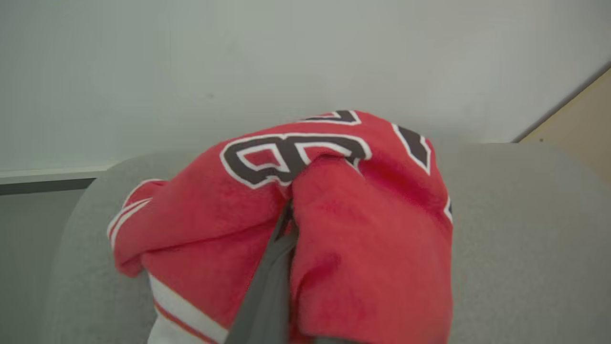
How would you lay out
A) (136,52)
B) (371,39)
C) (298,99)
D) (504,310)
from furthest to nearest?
(298,99), (371,39), (136,52), (504,310)

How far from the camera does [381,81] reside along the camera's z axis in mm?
431

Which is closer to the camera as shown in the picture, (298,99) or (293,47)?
(293,47)

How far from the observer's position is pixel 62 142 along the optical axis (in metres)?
0.381

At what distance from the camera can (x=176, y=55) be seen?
0.322 m

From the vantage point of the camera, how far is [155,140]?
1.396ft

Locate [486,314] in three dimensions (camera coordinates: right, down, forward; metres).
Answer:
(0.140, 0.095, 0.174)

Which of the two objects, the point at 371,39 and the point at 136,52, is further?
the point at 371,39

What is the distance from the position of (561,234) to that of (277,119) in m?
0.443

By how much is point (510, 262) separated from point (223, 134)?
18.10 inches

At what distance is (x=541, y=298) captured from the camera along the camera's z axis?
0.632 feet

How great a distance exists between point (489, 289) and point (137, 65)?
19.19 inches

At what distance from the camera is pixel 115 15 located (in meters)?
0.268

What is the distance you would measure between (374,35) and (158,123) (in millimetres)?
390

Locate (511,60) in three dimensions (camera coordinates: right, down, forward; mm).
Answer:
(413, -262, 445)

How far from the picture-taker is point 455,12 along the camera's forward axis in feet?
1.156

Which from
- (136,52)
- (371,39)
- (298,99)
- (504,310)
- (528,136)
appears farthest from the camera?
(528,136)

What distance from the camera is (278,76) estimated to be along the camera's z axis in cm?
38.1

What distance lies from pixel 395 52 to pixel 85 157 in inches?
23.22

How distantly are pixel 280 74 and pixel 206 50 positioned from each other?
114 millimetres

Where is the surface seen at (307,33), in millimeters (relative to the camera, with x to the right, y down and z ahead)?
(2, -232, 338)

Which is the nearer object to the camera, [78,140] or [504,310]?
[504,310]

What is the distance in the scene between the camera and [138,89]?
1.135 feet
